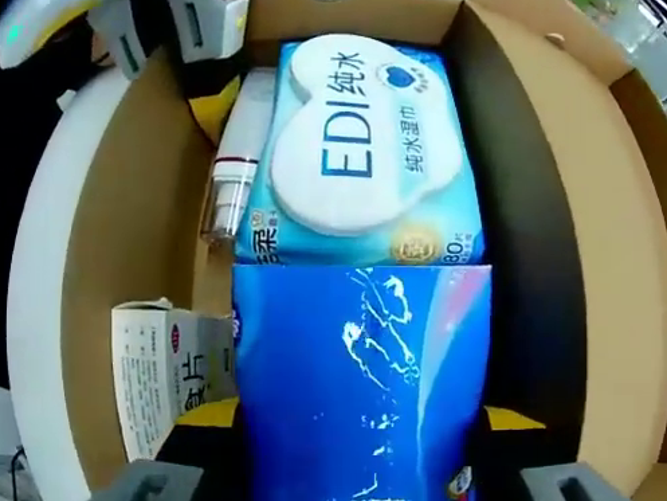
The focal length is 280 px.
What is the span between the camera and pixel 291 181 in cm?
9.5

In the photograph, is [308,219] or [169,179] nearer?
[308,219]

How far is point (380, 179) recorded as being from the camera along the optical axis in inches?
3.76

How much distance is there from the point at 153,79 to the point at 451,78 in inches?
6.08

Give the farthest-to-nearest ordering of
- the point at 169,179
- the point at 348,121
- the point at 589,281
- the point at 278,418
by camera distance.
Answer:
the point at 169,179
the point at 348,121
the point at 278,418
the point at 589,281

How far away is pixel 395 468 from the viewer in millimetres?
73

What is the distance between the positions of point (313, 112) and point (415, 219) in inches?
2.25

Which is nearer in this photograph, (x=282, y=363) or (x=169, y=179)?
(x=282, y=363)

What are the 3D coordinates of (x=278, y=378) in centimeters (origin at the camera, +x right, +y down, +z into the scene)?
(-1.8, 4.0, 8.3)

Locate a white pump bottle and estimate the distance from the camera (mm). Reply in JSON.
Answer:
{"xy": [235, 167], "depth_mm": 136}

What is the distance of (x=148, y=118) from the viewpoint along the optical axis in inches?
3.91

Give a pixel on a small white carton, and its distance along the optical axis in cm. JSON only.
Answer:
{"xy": [155, 366], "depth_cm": 7.7}

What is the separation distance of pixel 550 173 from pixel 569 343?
2.13 inches

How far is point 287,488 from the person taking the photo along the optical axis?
72 millimetres

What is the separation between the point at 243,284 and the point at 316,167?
47 millimetres

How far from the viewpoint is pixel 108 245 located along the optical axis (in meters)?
0.084

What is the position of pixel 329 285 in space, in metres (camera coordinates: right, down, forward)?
(-0.001, 0.011, 0.089)

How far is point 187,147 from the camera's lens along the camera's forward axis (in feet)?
0.452

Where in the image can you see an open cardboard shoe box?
[652,219]

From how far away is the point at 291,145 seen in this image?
98 millimetres
